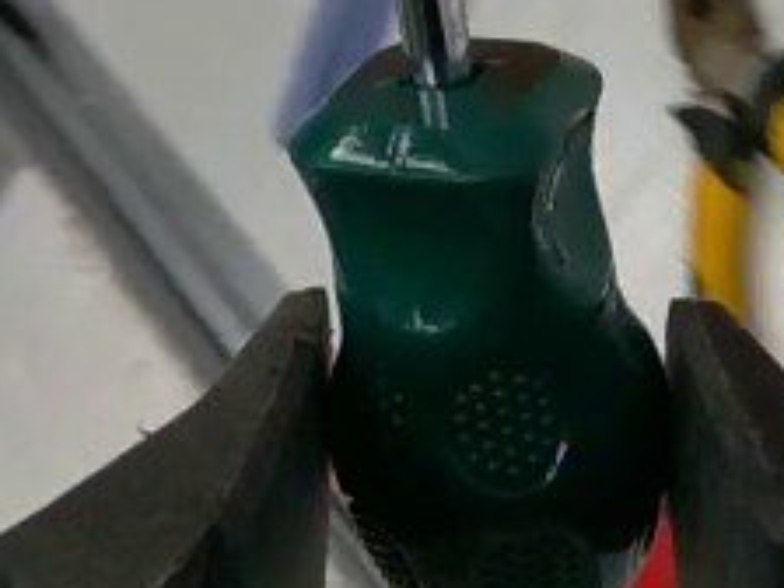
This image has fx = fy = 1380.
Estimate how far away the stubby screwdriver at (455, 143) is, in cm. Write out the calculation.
Actual span: about 2.6 cm
Edges: (297, 166), (591, 125)
Apparent span = sqrt((591 - 297)^2 + (166 - 125)^2) = 297 px
Depth = focal length * actual span / apparent span = 1380 * 2.6 / 297 = 12.1 cm
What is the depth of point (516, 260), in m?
0.12
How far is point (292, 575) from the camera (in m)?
0.10
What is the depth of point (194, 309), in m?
0.42
